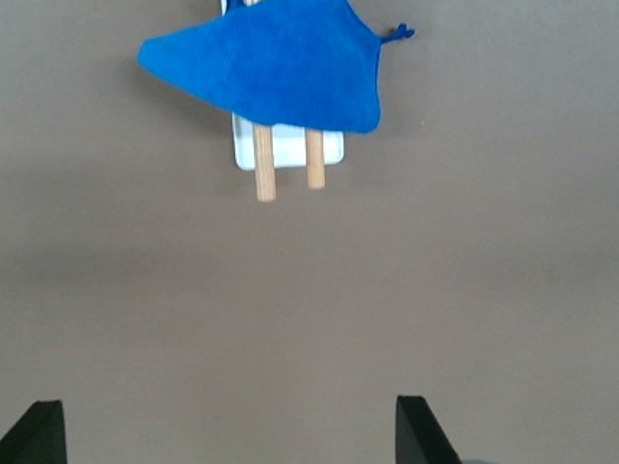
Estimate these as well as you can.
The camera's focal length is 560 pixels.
(1) need distance the towel at (271,61) to the surface at (189,59)
Solution: 2.3 in.
(2) need distance the surface at (205,378) to the surface at (329,186)
Solution: 9.9 in.
(3) need distance the surface at (608,311) to the surface at (201,355)
Solution: 17.1 in.
(4) need distance the surface at (42,13) to the surface at (502,352)
Solution: 22.9 in.
(5) The towel at (271,61) — depth?
Solution: 15.0 in.
(6) Between the surface at (189,59) and the surface at (608,311), which is further from where the shot was taken?
Solution: The surface at (608,311).
(7) Are the camera and the surface at (205,378) separated by more than 50 in?
Solution: No.
(8) From the camera, how far is the surface at (329,186)?
Solution: 22.1 in.
